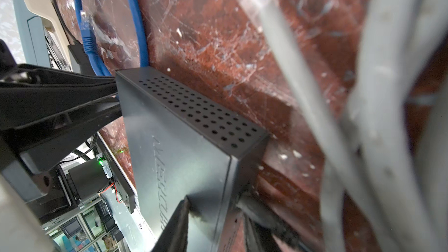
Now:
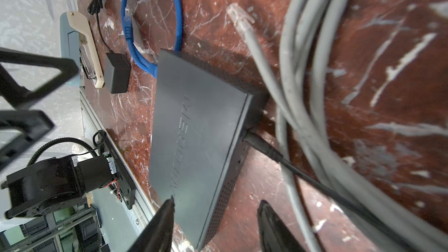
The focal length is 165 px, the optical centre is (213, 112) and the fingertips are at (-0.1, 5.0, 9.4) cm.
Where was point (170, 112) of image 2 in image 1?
[143, 146]
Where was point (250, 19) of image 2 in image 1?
out of view
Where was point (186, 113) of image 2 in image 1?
[160, 157]
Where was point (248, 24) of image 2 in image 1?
out of view
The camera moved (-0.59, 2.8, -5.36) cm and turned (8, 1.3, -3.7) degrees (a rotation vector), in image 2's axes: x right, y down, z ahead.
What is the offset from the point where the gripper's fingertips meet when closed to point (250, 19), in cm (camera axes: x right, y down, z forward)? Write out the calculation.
In image 1: out of view, so can't triangulate
Estimated depth ≈ 10.4 cm
Right of the camera ≈ 2.3 cm
Down from the camera ≈ -5.5 cm
Offset = (right, down, depth) - fingertips = (2.3, -5.5, 10.4) - (-0.1, 5.0, 9.4) = (2.4, -10.5, 1.0) cm
Between the fingers? no
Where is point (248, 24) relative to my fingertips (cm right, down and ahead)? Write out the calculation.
In image 1: out of view, so can't triangulate
Estimated depth ≈ 10.0 cm
Right of the camera ≈ 2.1 cm
Down from the camera ≈ -5.0 cm
Offset = (right, down, depth) - fingertips = (2.1, -5.0, 10.0) - (-0.1, 5.0, 9.4) = (2.2, -10.0, 0.6) cm
Between the fingers? no
